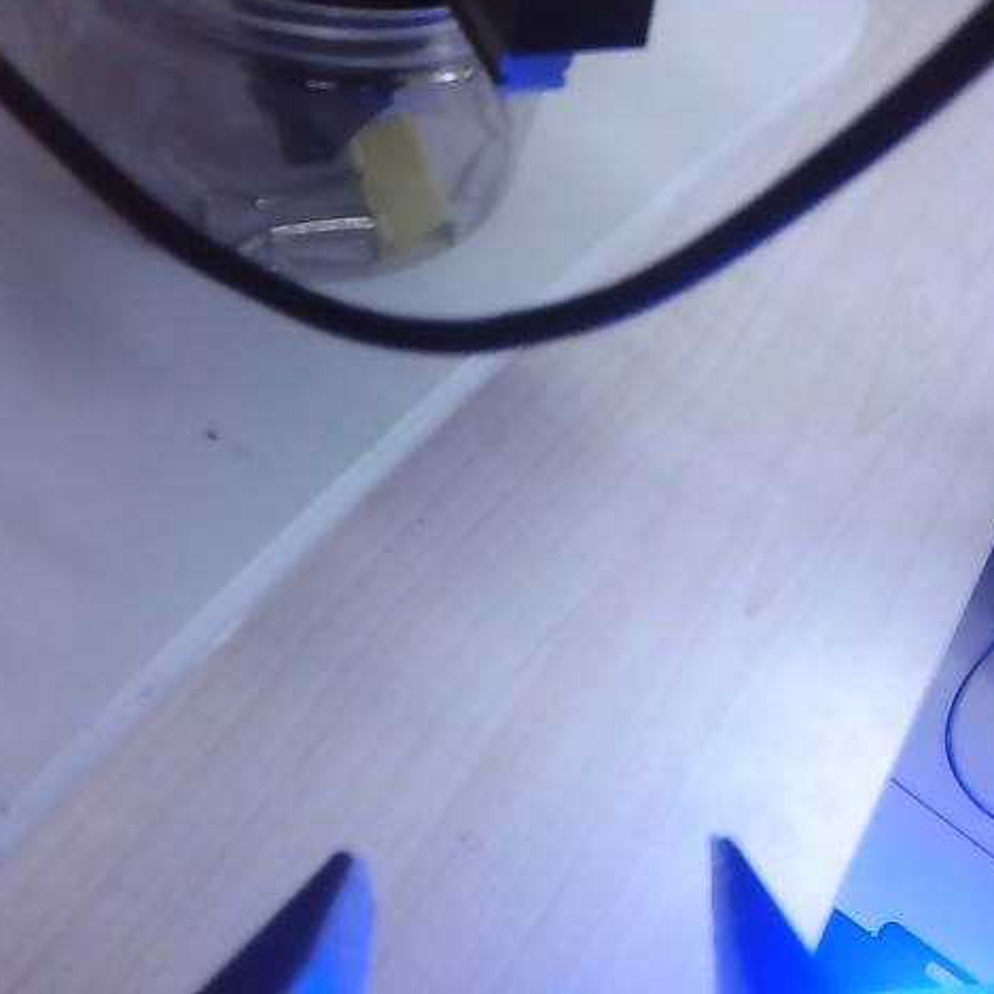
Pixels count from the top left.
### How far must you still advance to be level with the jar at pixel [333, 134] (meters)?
0.134 m or so.

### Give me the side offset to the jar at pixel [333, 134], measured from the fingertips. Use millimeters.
Roughly 51 mm to the left for the jar at pixel [333, 134].

